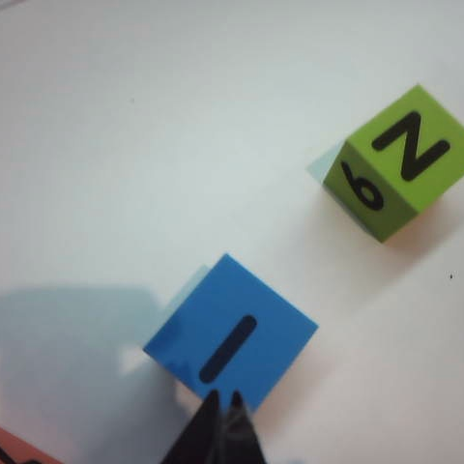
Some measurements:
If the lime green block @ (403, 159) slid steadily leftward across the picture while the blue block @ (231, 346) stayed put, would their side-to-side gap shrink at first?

yes

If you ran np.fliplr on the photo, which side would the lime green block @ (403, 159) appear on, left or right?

left

